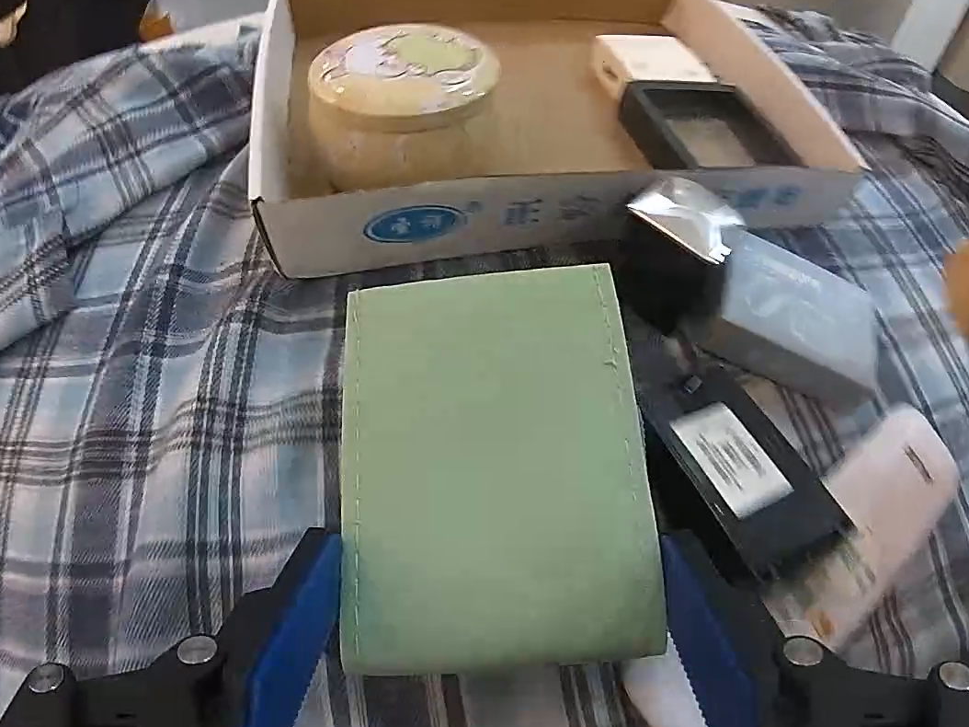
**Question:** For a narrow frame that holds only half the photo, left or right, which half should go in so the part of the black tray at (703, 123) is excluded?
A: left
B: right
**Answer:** A

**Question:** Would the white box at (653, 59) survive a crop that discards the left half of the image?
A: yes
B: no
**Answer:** A

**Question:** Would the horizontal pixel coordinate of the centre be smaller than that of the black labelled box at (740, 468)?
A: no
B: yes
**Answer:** B

